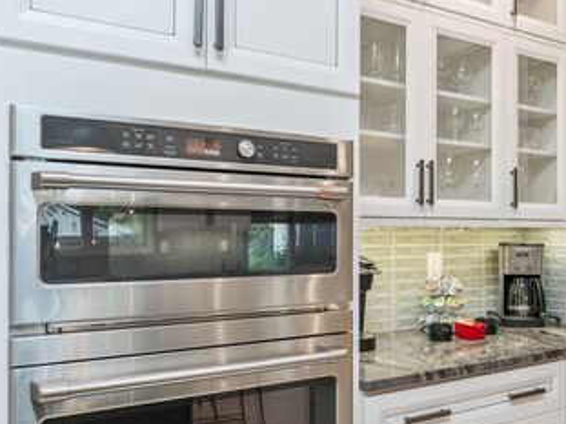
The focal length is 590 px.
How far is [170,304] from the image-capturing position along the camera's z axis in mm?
1419

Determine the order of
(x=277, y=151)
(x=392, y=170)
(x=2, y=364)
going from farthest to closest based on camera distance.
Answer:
(x=392, y=170) > (x=277, y=151) > (x=2, y=364)

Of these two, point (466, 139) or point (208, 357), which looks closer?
point (208, 357)

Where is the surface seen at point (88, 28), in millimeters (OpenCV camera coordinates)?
(-403, -389, 1431)

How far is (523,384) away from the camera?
1.85 metres

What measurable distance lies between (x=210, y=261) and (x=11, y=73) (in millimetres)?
551

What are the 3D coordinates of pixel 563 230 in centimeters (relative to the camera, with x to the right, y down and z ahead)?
(126, 7, 250)

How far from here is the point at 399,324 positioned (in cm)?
242

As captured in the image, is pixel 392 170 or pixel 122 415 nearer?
pixel 122 415

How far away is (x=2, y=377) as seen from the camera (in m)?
1.30

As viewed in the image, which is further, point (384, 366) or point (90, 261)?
point (384, 366)

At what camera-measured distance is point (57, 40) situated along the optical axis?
1.40 m

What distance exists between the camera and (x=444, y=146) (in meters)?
2.29

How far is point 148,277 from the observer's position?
1.41 metres

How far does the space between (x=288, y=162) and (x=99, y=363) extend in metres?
0.65

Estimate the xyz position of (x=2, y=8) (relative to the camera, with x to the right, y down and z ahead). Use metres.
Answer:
(-0.54, -0.40, 1.36)

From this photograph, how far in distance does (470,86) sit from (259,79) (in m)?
1.14

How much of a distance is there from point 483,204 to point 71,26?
153 cm

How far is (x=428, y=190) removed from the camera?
2.14m

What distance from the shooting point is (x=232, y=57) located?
5.10 ft

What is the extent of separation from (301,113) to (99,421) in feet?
2.92

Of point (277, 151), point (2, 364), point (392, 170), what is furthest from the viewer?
point (392, 170)

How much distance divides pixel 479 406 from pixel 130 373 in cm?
108
